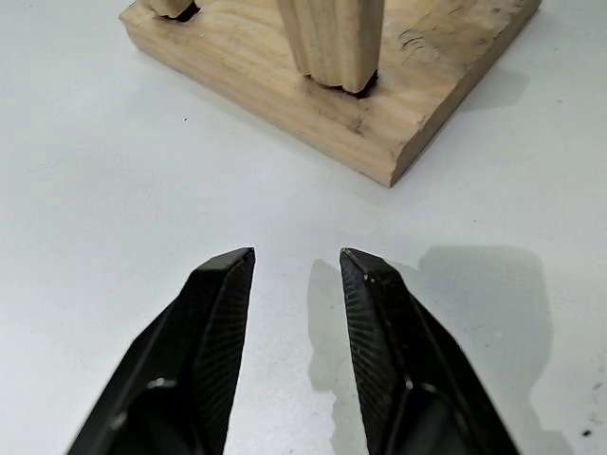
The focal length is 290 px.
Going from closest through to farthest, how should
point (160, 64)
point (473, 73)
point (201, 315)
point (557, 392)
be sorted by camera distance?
point (201, 315) → point (557, 392) → point (473, 73) → point (160, 64)

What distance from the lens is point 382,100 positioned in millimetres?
130

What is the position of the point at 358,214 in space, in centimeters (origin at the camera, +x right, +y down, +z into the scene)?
(2.7, -1.3, 14.0)

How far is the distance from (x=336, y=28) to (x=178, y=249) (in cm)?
12.2

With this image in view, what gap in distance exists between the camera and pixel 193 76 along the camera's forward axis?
0.640ft

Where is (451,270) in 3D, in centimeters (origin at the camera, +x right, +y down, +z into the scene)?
(6.4, 1.2, 12.3)

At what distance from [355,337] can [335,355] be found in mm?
45

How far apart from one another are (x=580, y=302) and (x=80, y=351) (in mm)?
222

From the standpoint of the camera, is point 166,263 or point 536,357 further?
point 166,263

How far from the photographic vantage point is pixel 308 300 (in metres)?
0.13

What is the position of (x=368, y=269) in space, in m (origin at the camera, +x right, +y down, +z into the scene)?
(0.016, 0.007, 0.071)

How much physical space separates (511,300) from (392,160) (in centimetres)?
7.4

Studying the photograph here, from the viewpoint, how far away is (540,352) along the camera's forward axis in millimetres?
107

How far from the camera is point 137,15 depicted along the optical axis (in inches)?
7.75

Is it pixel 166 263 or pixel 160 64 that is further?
pixel 160 64

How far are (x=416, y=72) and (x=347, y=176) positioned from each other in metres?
0.06

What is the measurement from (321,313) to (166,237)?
0.307 ft

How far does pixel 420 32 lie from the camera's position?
0.14m

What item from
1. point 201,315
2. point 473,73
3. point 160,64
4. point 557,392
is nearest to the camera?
point 201,315

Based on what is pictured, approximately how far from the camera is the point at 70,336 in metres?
0.15

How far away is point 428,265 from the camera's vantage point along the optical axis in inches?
4.92

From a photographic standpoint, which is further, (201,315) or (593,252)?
(593,252)

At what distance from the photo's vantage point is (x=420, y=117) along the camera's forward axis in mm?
124
